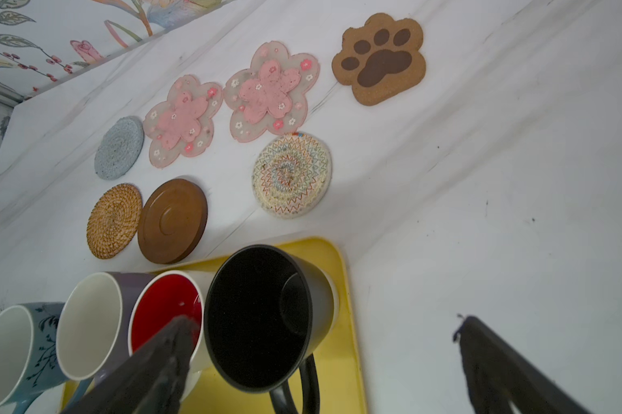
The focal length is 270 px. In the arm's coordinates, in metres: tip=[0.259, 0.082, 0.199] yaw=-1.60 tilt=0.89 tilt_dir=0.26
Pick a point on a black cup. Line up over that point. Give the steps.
Black cup: pixel (263, 317)
Spot straight below the gripper: (384, 305)
Offset right in the picture ≈ -0.109 m
Offset up in the picture ≈ -0.008 m
Picture right, in the arm's axes = (cos(yaw), sin(yaw)) = (cos(-1.60), sin(-1.60)) = (-0.029, -1.000)
Picture up, in the arm's axes = (-sin(yaw), cos(yaw)) = (1.000, -0.029)
Move = offset right × picture right + offset up × picture up = -0.109 × (-0.029, -1.000) + (-0.008) × (1.000, -0.029) = (-0.005, 0.109) m
Target = tip + move = (0.259, 0.082) + (-0.005, 0.109) = (0.254, 0.191) m
Length of the move = √((-0.005)² + 0.109²) = 0.109 m
Lined up already (within 0.02 m)? 0.109 ≥ 0.02, so no
